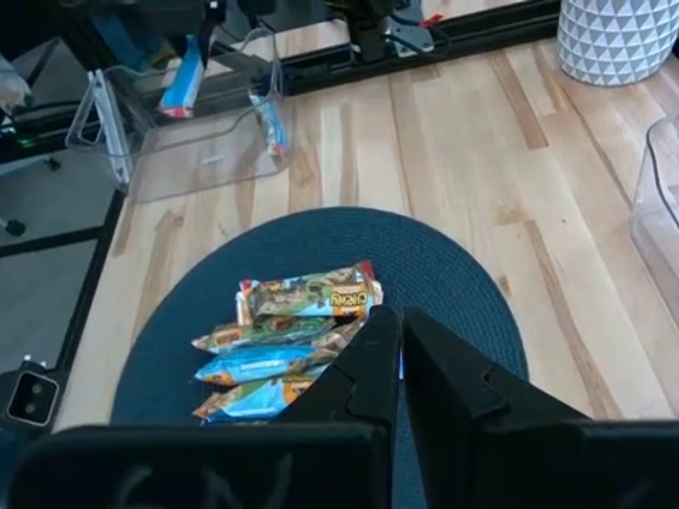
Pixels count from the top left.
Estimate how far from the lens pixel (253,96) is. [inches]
24.6 in
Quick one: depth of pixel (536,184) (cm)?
47.9 cm
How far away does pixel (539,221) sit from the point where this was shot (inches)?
17.8 in
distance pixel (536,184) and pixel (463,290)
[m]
0.152 m
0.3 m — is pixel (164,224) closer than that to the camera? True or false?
false
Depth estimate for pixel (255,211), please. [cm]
55.9 cm
